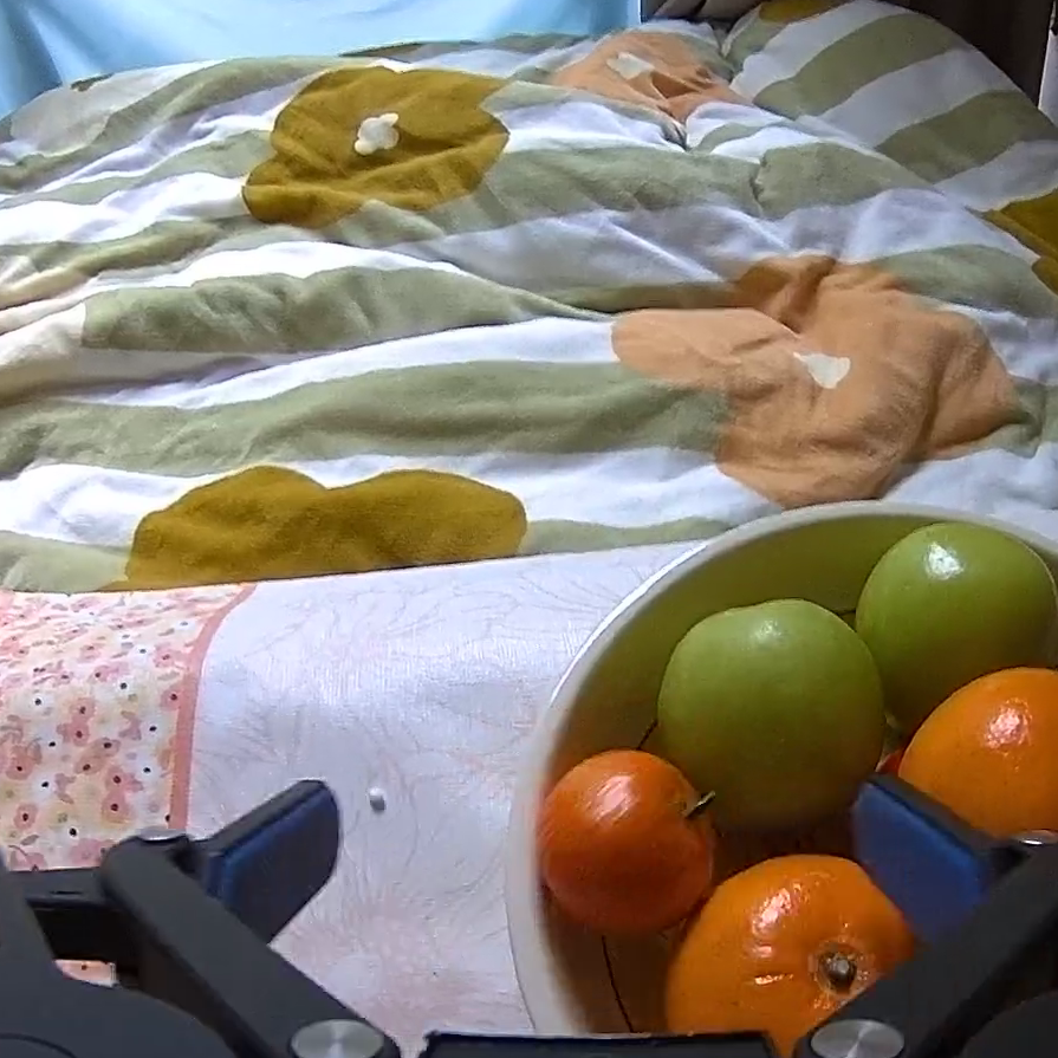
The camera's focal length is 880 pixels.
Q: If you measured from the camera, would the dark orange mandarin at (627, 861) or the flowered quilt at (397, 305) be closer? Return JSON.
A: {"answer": "dark orange mandarin"}
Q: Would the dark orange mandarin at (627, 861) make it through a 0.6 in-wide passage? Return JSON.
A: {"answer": false}
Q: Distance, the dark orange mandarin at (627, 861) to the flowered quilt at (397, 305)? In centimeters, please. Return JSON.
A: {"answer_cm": 55.0}
